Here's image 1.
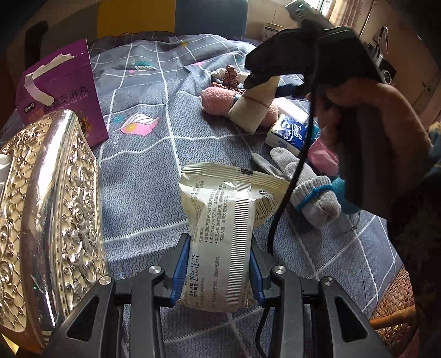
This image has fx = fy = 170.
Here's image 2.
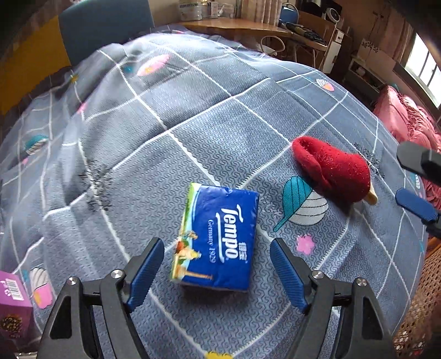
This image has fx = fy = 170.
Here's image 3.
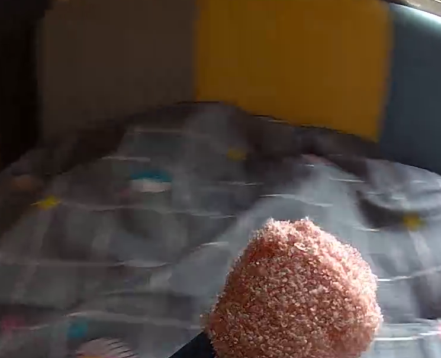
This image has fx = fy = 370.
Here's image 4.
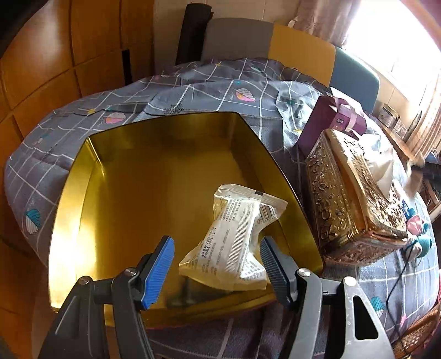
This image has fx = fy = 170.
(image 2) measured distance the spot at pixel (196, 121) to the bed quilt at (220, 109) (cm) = 3.7
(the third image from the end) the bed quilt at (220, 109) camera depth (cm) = 19.7
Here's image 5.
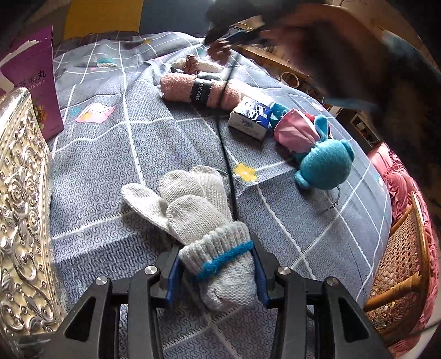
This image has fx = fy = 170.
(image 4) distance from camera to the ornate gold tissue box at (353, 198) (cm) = 12.3
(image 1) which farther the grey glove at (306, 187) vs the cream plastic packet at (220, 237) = grey glove
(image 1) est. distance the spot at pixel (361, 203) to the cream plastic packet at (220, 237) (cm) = 9.5
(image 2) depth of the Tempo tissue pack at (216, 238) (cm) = 10.9
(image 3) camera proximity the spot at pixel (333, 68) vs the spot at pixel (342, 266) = spot at pixel (342, 266)
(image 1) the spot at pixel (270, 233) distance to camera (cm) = 16.0
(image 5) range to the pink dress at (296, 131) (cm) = 19.6
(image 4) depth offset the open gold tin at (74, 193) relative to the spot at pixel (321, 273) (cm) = 5.9
